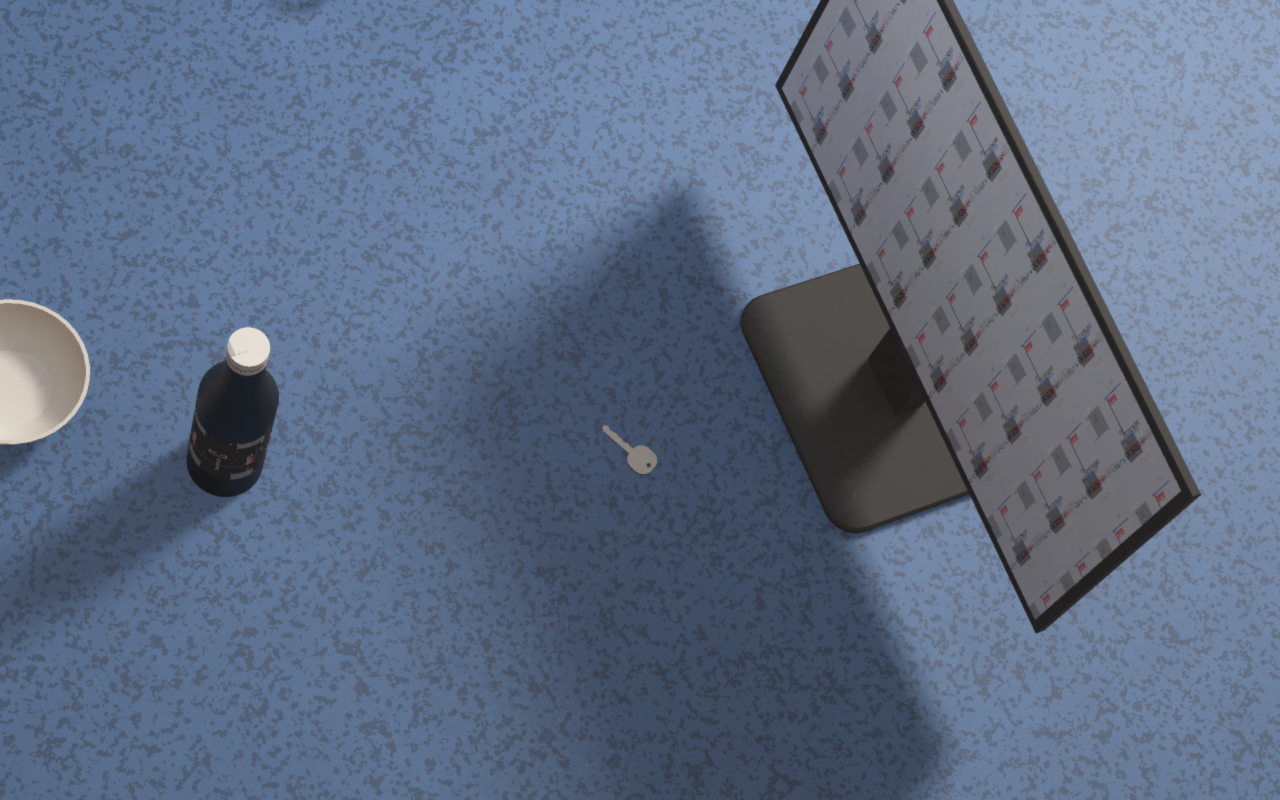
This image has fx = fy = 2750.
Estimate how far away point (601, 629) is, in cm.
217.7
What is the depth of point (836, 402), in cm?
228.5
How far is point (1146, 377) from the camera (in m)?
2.37
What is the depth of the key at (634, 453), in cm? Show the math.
Physical size ~ 5.1 cm
Edges: (607, 426), (651, 470)
Size in the image = sqrt((651 - 607)**2 + (470 - 426)**2) = 62 px
Depth = focal length * physical size / size in the image = 2750 * 5.1 / 62 = 226.2 cm
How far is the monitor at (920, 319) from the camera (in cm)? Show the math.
Physical size ~ 50.6 cm
Edges: (790, 58), (1066, 610)
Size in the image = sqrt((1066 - 790)**2 + (610 - 58)**2) = 617 px
Depth = focal length * physical size / size in the image = 2750 * 50.6 / 617 = 225.5 cm
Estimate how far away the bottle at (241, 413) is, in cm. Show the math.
Physical size ~ 5.8 cm
Edges: (196, 403), (273, 420)
Size in the image = sqrt((273 - 196)**2 + (420 - 403)**2) = 79 px
Depth = focal length * physical size / size in the image = 2750 * 5.8 / 79 = 201.9 cm
